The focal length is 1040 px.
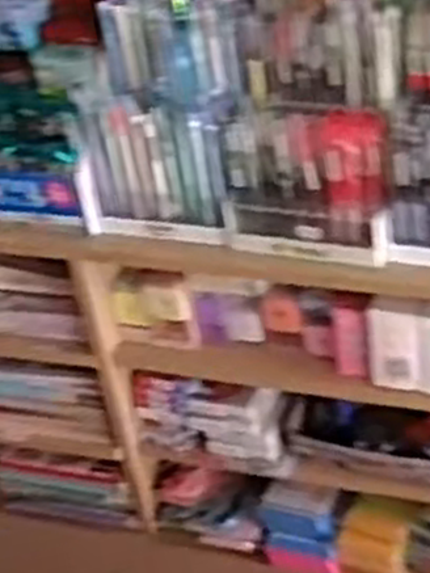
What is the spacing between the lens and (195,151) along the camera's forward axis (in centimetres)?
116.4

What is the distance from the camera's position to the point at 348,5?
1093 mm

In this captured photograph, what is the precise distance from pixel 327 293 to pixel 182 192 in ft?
0.660

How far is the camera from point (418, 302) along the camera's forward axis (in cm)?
113.2

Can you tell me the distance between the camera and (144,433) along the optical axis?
1.424 meters

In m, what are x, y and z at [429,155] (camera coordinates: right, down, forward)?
(0.222, -0.136, 1.065)

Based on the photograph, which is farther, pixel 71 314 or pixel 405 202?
pixel 71 314

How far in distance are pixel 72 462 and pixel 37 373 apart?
154 mm

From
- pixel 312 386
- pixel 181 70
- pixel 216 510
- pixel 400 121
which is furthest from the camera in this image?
pixel 216 510

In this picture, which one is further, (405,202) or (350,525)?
(350,525)

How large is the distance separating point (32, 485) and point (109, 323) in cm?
33.9

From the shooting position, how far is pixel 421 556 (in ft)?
4.338

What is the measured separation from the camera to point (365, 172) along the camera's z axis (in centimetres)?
109.1

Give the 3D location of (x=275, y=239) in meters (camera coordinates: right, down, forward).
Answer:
(0.069, -0.053, 1.169)

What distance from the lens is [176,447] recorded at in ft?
4.640

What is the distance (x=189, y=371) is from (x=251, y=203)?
293 mm

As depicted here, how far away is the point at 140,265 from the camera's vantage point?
1287 mm

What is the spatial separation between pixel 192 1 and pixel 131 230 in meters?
0.272

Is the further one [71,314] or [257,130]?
[71,314]

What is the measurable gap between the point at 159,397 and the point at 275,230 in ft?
1.106

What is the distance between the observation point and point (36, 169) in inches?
48.72

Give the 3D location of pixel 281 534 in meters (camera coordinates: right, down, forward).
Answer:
(0.091, 0.339, 1.406)

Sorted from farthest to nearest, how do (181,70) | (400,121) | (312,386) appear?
(312,386) > (181,70) > (400,121)
